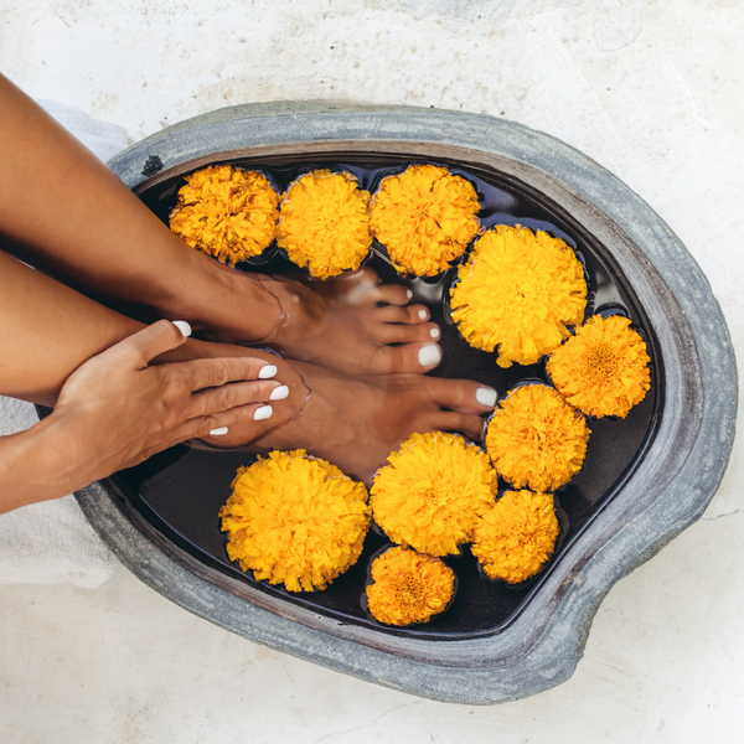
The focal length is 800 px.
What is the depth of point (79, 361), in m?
0.51
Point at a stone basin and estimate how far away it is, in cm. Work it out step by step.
Position in the image: (613, 518)
Edge pixels: (459, 702), (474, 117)
Apparent span = sqrt((474 - 459)^2 + (702 - 117)^2) = 585 px
Real span ≈ 42.1 cm
Depth = focal length * real span / apparent span = 800 * 42.1 / 585 = 57.6 cm
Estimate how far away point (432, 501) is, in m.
0.60
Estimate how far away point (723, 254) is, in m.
0.69
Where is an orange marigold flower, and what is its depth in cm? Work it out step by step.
Position in the image: (295, 520)
Edge pixels: (225, 505), (365, 535)
Apparent span = sqrt((365 - 225)^2 + (535 - 505)^2) = 143 px
Real span ≈ 11.0 cm
Depth = focal length * real span / apparent span = 800 * 11.0 / 143 = 61.5 cm
